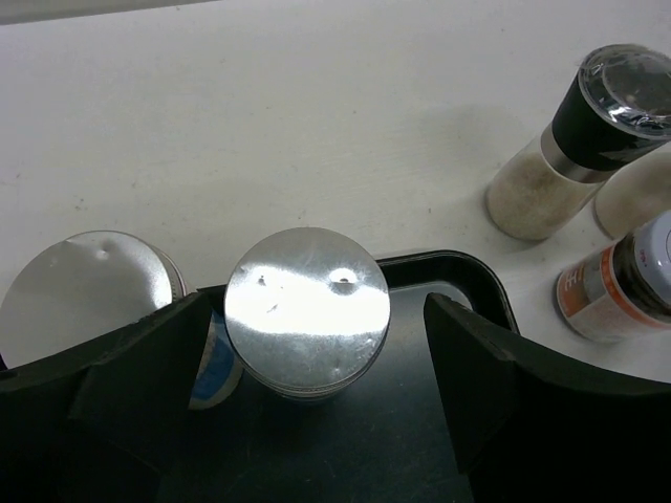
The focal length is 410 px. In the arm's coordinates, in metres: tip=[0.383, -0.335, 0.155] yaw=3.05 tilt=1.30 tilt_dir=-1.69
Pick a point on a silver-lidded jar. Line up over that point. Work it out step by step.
Silver-lidded jar: at (308, 308)
Going straight down, the gripper lands at: (314, 302)
Offset right in the image ≈ -0.002 m
Offset up in the image ≈ -0.004 m
Image right, in the arm's axes = (cos(yaw), sin(yaw)) = (cos(3.05), sin(3.05)) = (-0.996, 0.091)
Image up, in the arm's axes = (-sin(yaw), cos(yaw)) = (-0.091, -0.996)
Move = offset right × image right + offset up × image up = -0.002 × (-0.996, 0.091) + (-0.004) × (-0.091, -0.996) = (0.002, 0.004) m
Target = tip + move = (0.383, -0.335) + (0.002, 0.004) = (0.385, -0.331) m
Length of the move = √(0.002² + 0.004²) = 0.004 m
Already lined up (within 0.02 m)? 0.004 < 0.02, so yes
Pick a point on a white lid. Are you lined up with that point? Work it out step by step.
White lid: at (653, 236)
Going straight down, the gripper lands at: (314, 302)
Offset right in the image ≈ 0.185 m
Offset up in the image ≈ 0.053 m
Image right, in the arm's axes = (cos(yaw), sin(yaw)) = (cos(3.05), sin(3.05)) = (-0.996, 0.091)
Image up, in the arm's axes = (-sin(yaw), cos(yaw)) = (-0.091, -0.996)
Move = offset right × image right + offset up × image up = 0.185 × (-0.996, 0.091) + 0.053 × (-0.091, -0.996) = (-0.189, -0.036) m
Target = tip + move = (0.383, -0.335) + (-0.189, -0.036) = (0.194, -0.371) m
Length of the move = √((-0.189)² + (-0.036)²) = 0.192 m
Lined up (within 0.02 m)? 0.192 ≥ 0.02, so no
